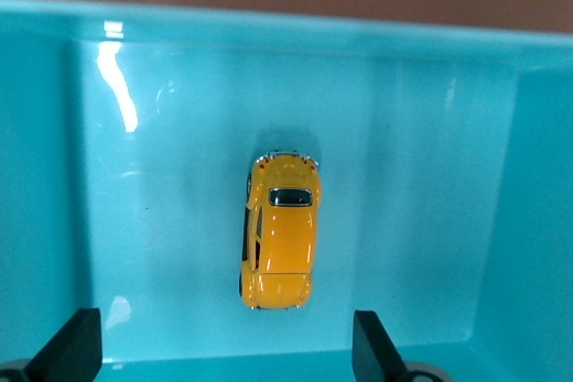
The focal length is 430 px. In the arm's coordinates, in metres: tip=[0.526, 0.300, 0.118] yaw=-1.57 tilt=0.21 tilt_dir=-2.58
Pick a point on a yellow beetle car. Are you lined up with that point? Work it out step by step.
Yellow beetle car: pixel (282, 179)
Where the gripper would land: (218, 204)
Error right in the image ≈ 0.038 m
Error up in the image ≈ 0.024 m
Image right, in the arm's axes = (cos(yaw), sin(yaw)) = (cos(-1.57), sin(-1.57)) = (0.001, -1.000)
Image up, in the arm's axes = (-sin(yaw), cos(yaw)) = (1.000, 0.001)
Move = error right × image right + error up × image up = 0.038 × (0.001, -1.000) + 0.024 × (1.000, 0.001) = (0.024, -0.038) m
Goal = tip + move = (0.526, 0.300) + (0.024, -0.038) = (0.550, 0.262) m
Distance to move = √(0.024² + (-0.038)²) = 0.045 m
Lined up (within 0.02 m)? 0.045 ≥ 0.02, so no
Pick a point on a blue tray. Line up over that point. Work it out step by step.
Blue tray: pixel (111, 124)
Where the gripper would land: (218, 204)
Error right in the image ≈ -0.062 m
Error up in the image ≈ 0.056 m
Image right, in the arm's axes = (cos(yaw), sin(yaw)) = (cos(-1.57), sin(-1.57)) = (0.001, -1.000)
Image up, in the arm's axes = (-sin(yaw), cos(yaw)) = (1.000, 0.001)
Move = error right × image right + error up × image up = -0.062 × (0.001, -1.000) + 0.056 × (1.000, 0.001) = (0.056, 0.062) m
Goal = tip + move = (0.526, 0.300) + (0.056, 0.062) = (0.582, 0.362) m
Distance to move = √(0.056² + 0.062²) = 0.084 m
Lined up to begin with (within 0.02 m)? 0.084 ≥ 0.02, so no
